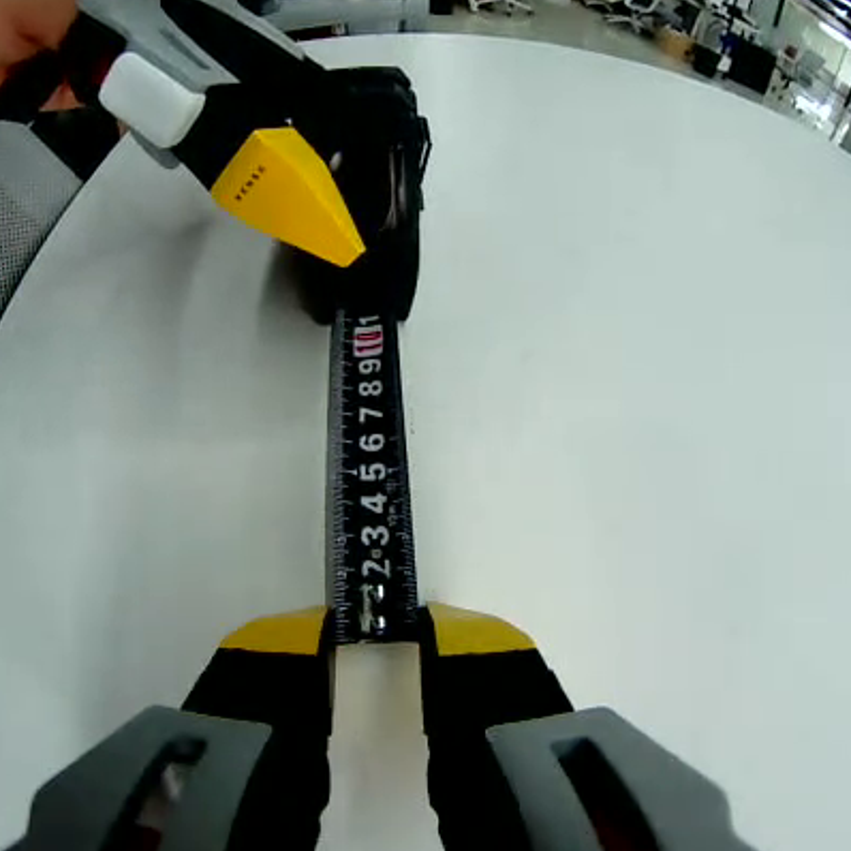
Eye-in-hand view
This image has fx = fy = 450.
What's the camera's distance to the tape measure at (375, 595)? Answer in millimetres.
The distance between the lens and the tape measure at (375, 595) is 115 mm.
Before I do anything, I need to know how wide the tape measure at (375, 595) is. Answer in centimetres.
The true width of the tape measure at (375, 595) is 2.2 cm.
